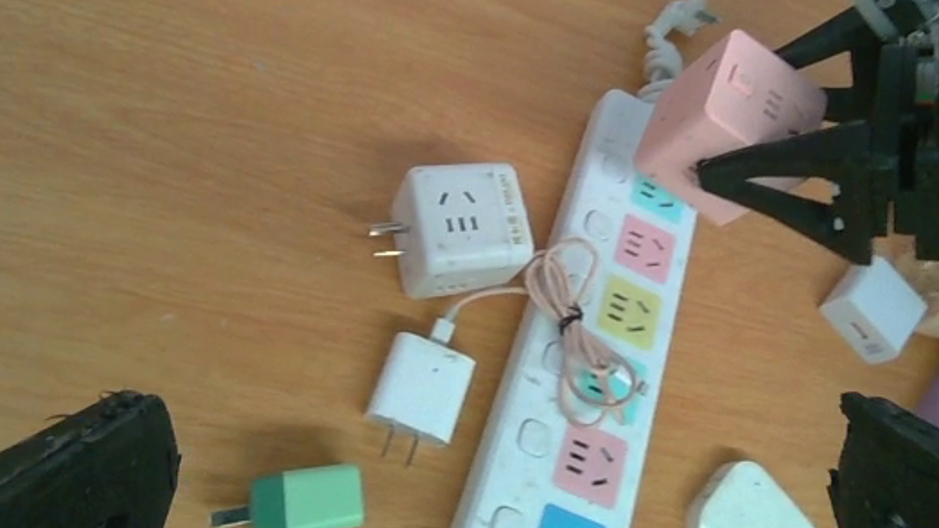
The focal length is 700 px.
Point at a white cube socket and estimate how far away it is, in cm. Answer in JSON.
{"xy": [873, 308], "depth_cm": 44.6}
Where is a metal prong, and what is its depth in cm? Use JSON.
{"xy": [236, 516], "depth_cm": 28.7}
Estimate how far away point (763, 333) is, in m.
0.445
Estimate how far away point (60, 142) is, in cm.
35.6
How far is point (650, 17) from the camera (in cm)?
53.8
